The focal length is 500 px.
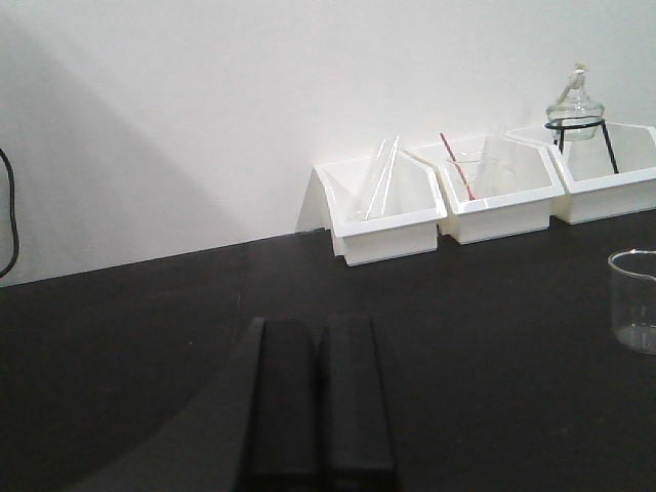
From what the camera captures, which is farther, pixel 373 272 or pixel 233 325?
pixel 373 272

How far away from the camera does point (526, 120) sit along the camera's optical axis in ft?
2.94

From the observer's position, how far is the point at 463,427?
0.38 m

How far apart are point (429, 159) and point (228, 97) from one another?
0.35m

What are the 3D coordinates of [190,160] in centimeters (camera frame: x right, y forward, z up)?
(-21.5, 85.8, 10.5)

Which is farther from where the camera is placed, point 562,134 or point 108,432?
point 562,134

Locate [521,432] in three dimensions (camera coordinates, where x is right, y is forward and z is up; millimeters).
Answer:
(144, 361, -148)

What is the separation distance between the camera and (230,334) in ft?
1.89

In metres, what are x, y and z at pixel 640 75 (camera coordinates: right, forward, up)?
(0.564, 0.892, 0.257)

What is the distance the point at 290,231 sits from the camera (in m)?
0.91

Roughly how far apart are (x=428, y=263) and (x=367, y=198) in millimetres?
237

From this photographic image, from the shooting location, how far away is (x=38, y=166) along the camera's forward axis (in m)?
0.83

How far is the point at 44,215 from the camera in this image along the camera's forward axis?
85.8 cm

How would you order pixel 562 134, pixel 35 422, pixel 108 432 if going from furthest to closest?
pixel 562 134
pixel 35 422
pixel 108 432

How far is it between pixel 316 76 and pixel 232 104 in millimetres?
146

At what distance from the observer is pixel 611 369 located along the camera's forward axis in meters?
0.41

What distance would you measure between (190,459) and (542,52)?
0.95 meters

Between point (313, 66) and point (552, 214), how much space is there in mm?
440

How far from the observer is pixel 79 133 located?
0.83 metres

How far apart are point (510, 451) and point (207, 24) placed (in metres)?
0.72

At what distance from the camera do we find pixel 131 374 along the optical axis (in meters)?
0.53

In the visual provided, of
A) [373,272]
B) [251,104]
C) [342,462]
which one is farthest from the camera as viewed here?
[251,104]

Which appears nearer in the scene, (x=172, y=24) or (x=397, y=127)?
(x=172, y=24)
